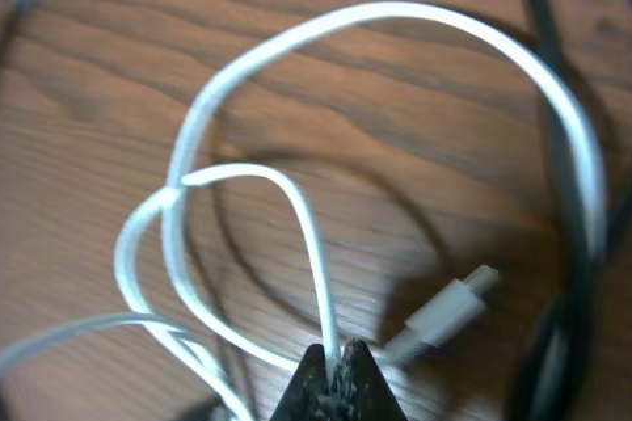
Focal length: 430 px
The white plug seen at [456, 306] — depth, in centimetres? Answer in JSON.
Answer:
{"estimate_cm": 10.8}
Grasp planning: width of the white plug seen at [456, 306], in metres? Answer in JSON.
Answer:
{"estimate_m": 0.010}
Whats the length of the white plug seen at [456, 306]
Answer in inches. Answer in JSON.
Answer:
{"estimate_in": 1.4}
